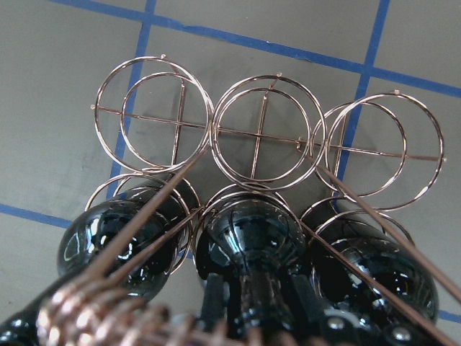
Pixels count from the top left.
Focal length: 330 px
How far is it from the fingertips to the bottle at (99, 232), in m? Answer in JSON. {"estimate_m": 0.107}
